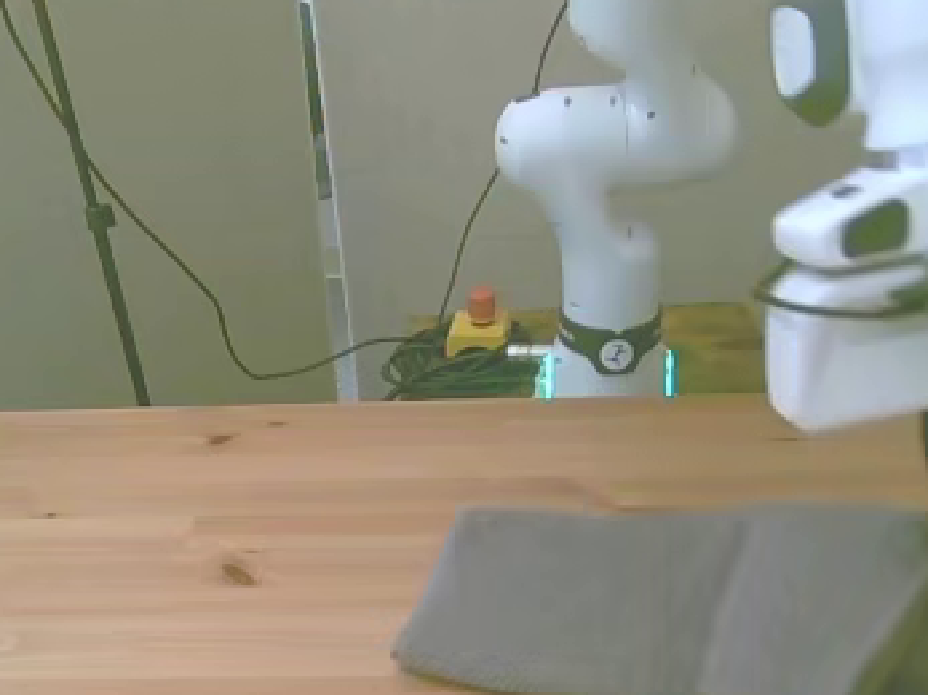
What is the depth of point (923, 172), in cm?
46.9
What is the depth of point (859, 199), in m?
0.490
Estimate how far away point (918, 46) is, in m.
0.453
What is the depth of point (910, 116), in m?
0.469
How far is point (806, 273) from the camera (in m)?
0.508
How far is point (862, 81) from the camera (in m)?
0.502
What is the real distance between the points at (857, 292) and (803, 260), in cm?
2.8
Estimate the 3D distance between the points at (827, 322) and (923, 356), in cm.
5.4
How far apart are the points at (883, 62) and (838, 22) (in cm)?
4.2
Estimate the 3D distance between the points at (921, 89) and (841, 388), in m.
0.137
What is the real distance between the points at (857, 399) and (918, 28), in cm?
16.5
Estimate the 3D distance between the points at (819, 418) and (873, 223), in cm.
9.5
